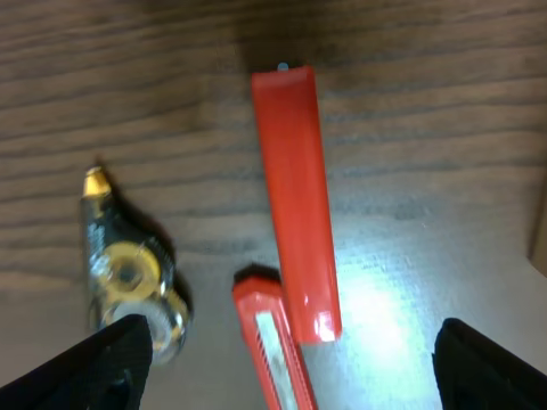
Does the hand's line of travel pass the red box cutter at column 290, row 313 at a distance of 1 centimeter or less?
No.

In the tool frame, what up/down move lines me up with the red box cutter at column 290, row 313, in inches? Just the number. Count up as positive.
-1.1

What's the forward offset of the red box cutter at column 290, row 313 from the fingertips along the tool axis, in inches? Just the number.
1.5

